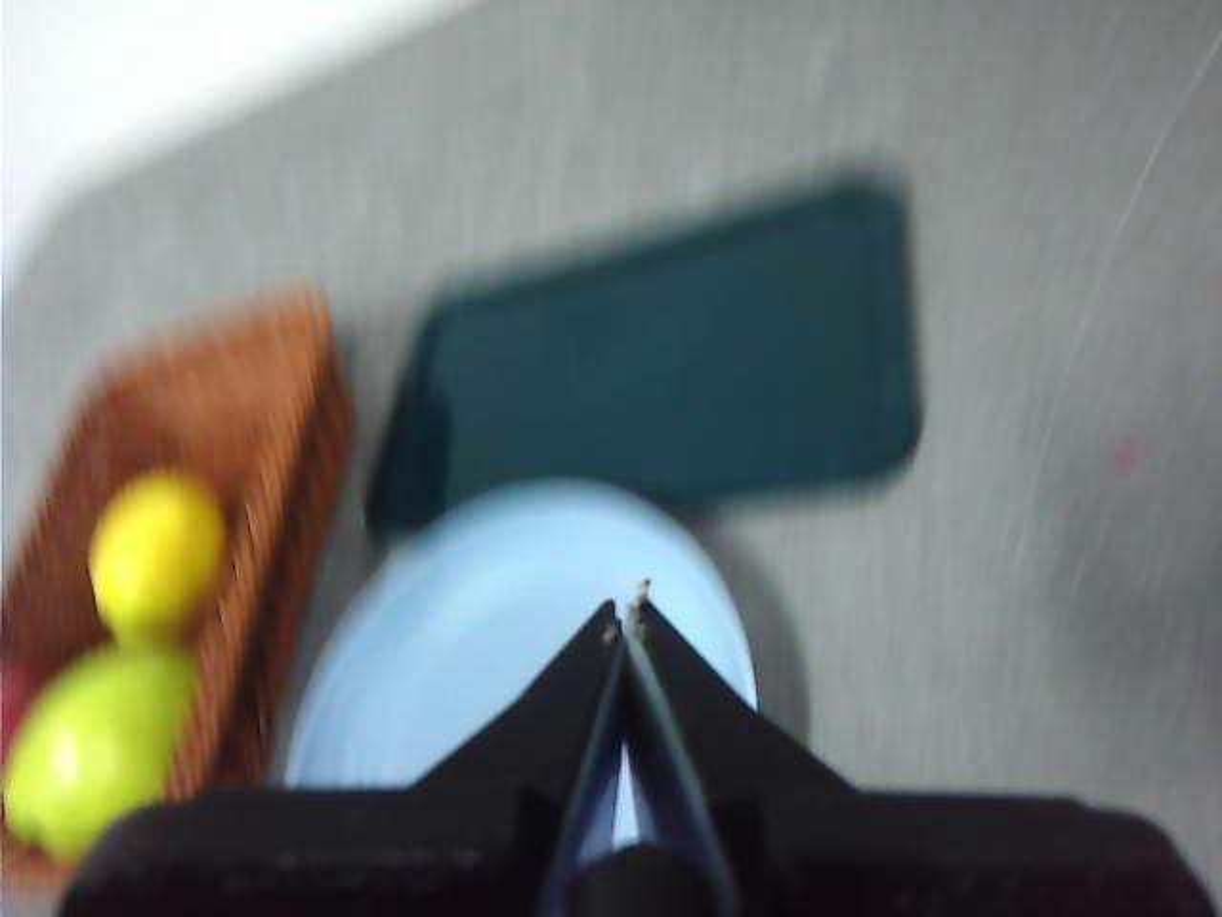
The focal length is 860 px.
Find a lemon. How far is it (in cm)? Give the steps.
Position in the image: (159, 535)
Opposite edges: (114, 633), (192, 477)
Size in pixels = √((192 - 114)² + (633 - 477)²) = 174 px
Physical size ≈ 8.4 cm
Depth = focal length · physical size / size in pixels = 860 · 8.4 / 174 = 41.5 cm
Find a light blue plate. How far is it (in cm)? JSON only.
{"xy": [468, 610], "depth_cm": 37.2}
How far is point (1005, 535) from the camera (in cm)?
28.8
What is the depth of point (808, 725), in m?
0.289
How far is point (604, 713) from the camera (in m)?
0.099
